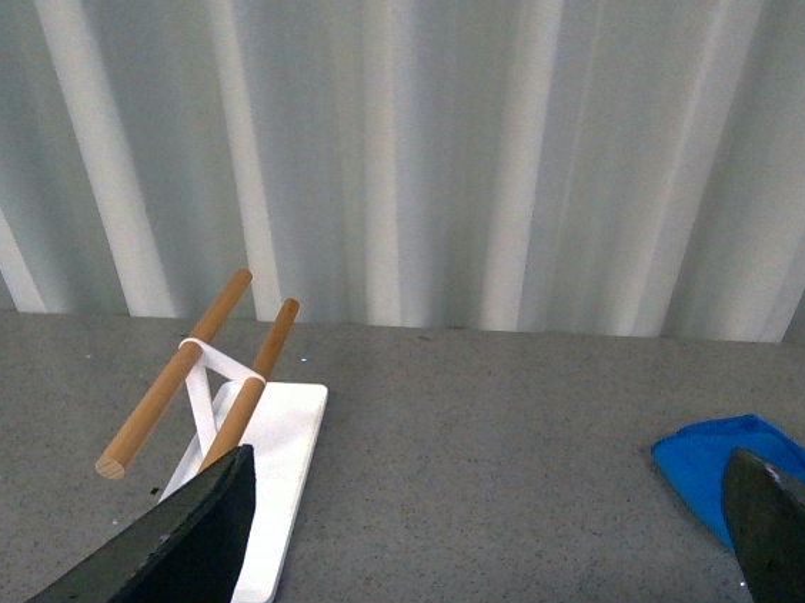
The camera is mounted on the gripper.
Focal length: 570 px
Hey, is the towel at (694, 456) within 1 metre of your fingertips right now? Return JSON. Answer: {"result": true}
